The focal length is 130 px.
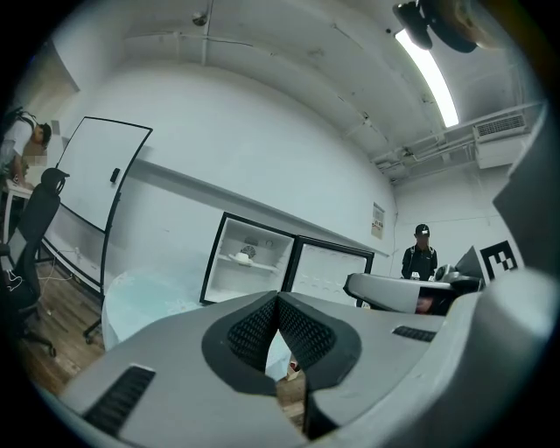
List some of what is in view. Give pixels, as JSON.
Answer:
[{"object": "whiteboard", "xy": [95, 192]}, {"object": "person", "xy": [423, 255]}]

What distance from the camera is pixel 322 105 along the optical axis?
147.5 centimetres

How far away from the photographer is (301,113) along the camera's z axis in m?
1.486

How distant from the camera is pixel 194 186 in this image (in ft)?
3.605

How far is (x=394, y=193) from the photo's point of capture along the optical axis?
2377mm

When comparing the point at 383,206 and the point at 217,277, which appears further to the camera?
the point at 383,206

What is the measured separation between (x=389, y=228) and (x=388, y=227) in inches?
3.52

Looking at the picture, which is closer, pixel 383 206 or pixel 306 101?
pixel 306 101

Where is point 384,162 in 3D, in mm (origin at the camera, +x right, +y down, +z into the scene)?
(1989, -1192, 2015)

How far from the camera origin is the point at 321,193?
148.3 cm

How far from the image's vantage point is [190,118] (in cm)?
95.0

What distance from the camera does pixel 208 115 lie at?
1.022 m

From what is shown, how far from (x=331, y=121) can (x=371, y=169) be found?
1.117m

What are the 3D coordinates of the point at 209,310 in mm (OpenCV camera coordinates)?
(-45, 54, 69)

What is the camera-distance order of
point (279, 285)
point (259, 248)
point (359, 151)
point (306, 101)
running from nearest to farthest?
point (279, 285) → point (259, 248) → point (306, 101) → point (359, 151)

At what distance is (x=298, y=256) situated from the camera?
2.226ft

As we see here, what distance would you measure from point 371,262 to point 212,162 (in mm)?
1391

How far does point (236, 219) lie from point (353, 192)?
171.6 cm
